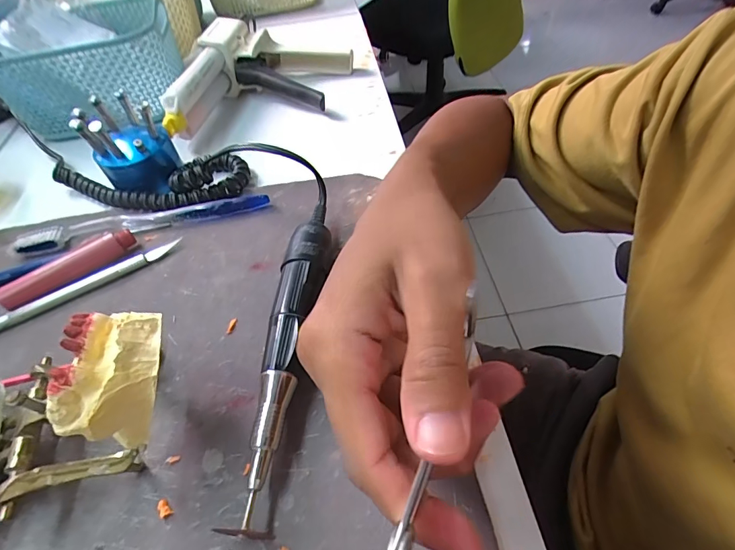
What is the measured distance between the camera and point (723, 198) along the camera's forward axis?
234mm

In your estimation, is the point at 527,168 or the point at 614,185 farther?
the point at 527,168

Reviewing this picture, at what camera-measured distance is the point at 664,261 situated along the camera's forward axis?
277 millimetres

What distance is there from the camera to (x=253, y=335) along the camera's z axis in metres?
0.249

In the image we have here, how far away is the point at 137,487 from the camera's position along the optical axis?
0.199 meters

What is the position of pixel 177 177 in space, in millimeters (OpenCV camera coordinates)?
(-145, -74, 314)

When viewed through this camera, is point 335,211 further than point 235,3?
No

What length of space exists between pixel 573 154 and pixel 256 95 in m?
0.313

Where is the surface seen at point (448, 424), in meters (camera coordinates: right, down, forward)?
(0.023, 0.043, 0.118)

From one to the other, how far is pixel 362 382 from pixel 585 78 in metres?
0.298

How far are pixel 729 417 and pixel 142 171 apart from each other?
42.5 centimetres

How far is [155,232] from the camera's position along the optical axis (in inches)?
12.28

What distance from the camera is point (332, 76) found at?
0.452m

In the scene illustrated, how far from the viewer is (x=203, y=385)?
0.230m

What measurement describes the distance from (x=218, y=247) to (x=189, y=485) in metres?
0.159

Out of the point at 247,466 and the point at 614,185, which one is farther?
the point at 614,185

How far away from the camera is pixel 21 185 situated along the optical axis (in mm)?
380

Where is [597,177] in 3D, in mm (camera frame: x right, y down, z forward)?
(171, -72, 308)

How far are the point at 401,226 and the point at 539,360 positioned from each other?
17.68 inches

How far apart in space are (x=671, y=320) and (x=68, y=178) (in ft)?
1.585

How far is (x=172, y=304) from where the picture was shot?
0.266 m

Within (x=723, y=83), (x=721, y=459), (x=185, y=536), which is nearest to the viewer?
(x=185, y=536)

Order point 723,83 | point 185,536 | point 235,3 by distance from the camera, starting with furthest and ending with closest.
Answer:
point 235,3 > point 723,83 > point 185,536
